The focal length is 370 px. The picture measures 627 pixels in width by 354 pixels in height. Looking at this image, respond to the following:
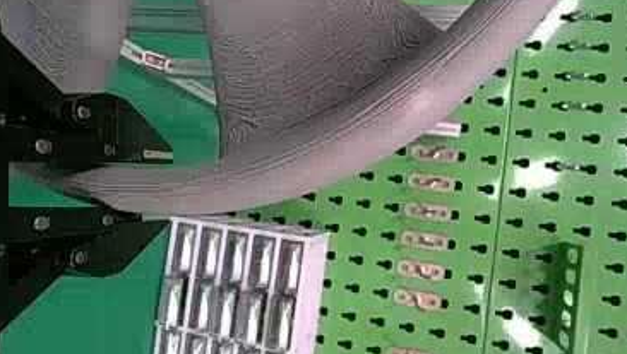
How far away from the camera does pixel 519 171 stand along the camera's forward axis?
0.589 meters

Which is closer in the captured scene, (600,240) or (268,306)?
(268,306)

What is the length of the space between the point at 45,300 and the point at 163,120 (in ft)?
0.855

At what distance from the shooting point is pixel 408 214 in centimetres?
61.9

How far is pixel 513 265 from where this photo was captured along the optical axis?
1.897 feet

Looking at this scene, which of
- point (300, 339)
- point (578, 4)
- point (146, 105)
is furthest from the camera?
point (578, 4)

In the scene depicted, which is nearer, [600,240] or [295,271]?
[295,271]

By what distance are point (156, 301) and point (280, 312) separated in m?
0.195

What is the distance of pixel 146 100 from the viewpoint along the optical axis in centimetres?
48.6

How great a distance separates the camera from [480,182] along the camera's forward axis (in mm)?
601

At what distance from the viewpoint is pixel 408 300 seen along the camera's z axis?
0.605 m

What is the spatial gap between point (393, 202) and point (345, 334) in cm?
24.0

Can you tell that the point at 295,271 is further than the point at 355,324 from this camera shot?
No

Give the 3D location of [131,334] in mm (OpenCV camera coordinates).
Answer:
(-251, 217, 503)

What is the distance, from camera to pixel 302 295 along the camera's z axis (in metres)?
0.506

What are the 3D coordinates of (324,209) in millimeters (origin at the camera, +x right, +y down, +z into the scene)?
(20, 58, 652)

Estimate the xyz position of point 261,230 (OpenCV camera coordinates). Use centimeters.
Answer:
(-7.4, 7.6, 52.7)

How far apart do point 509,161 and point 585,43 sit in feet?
0.733

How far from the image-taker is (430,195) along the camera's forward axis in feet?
2.017

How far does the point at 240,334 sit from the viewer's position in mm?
504

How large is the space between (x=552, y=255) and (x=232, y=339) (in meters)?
0.504

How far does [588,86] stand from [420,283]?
414mm

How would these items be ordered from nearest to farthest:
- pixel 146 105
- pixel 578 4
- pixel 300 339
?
pixel 146 105, pixel 300 339, pixel 578 4
